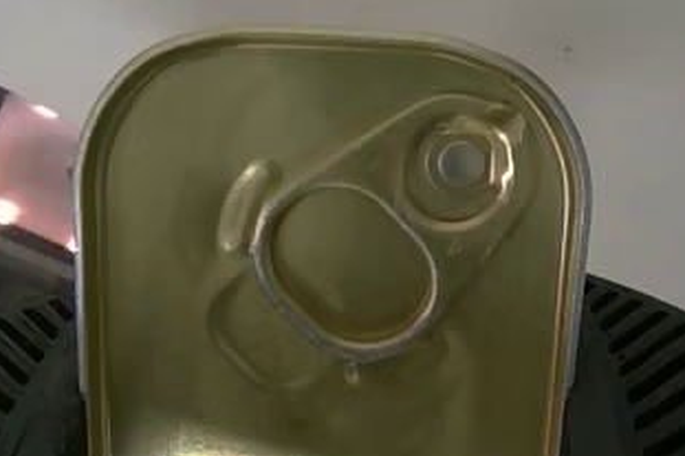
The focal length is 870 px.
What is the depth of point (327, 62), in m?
0.088
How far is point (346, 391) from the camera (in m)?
0.092
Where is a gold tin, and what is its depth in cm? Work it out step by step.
Position in the image: (335, 417)
Edges: (87, 400), (562, 400)
Apparent size = 562 - 87 = 475 px
Actual size ≈ 5.1 cm
Distance = focal length × actual size / apparent size = 870 × 5.1 / 475 = 9.3 cm
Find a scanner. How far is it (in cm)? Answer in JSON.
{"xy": [16, 175], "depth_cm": 21.2}
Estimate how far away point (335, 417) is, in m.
0.093
